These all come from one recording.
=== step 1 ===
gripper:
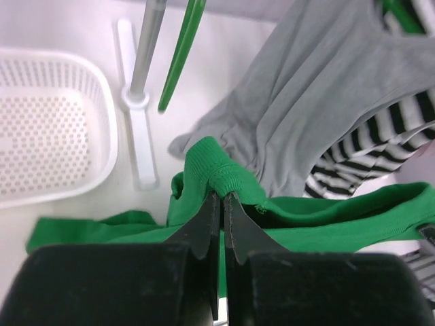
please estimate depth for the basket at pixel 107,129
about 0.437 metres

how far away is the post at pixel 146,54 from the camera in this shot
about 0.393 metres

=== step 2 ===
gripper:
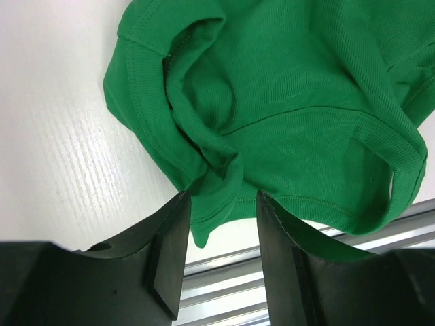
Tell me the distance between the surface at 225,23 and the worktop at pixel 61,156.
about 0.167 metres

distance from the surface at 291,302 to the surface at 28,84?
about 0.234 metres

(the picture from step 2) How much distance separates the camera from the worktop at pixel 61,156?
about 0.219 metres

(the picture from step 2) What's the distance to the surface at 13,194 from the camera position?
about 0.221 metres

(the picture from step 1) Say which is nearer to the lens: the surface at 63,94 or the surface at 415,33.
the surface at 415,33

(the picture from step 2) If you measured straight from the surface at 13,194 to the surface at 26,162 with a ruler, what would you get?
about 0.030 metres

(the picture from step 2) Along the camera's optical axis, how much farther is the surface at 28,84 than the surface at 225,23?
about 0.033 metres

